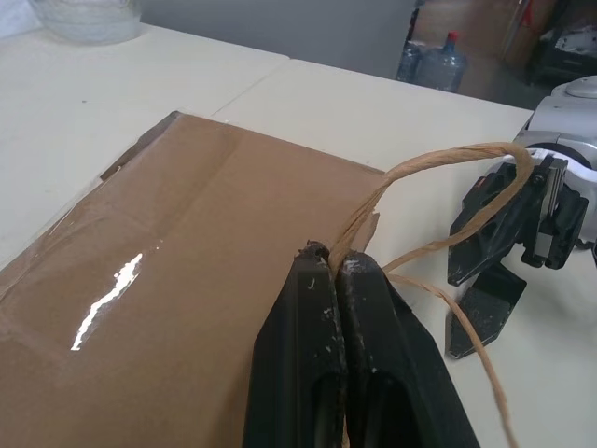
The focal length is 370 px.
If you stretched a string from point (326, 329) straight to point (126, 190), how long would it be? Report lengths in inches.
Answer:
Around 11.0 inches.
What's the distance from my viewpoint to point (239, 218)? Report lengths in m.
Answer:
0.282 meters.
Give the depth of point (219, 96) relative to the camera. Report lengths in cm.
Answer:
It's 45.8 centimeters away.
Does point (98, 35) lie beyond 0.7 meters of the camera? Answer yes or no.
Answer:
No
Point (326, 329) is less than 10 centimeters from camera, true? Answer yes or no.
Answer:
Yes
